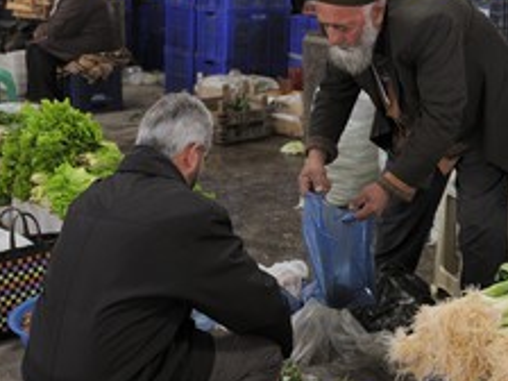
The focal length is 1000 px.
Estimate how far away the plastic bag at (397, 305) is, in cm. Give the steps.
Opposite edges: (362, 326), (420, 276)
Actual span ≈ 27.9 cm
Span in the image = √((420 − 362)² + (326 − 276)²) = 77 px
Depth = focal length × actual span ÷ span in the image = 1000 × 27.9 ÷ 77 = 362.3 cm
